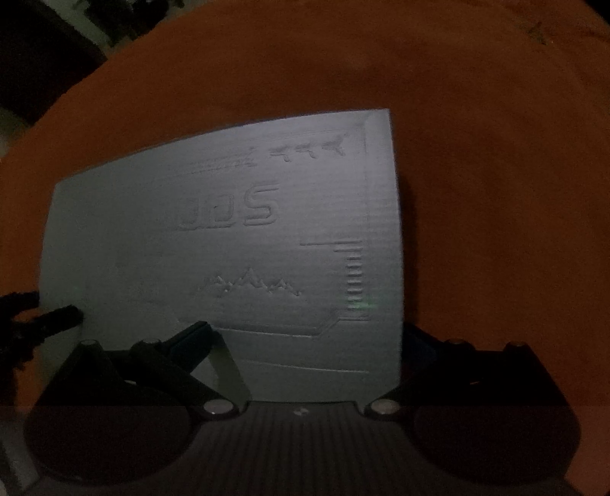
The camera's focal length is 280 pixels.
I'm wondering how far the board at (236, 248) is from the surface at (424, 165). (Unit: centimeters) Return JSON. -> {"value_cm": 17.1}
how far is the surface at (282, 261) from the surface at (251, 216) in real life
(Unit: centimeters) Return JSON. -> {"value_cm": 2.7}
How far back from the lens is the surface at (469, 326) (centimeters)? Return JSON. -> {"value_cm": 18.6}
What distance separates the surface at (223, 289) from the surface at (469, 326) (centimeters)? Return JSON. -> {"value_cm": 17.3}
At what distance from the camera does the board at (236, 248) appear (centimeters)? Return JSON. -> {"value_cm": 13.0}
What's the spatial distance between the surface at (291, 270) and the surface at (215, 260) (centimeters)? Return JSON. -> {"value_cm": 3.9}
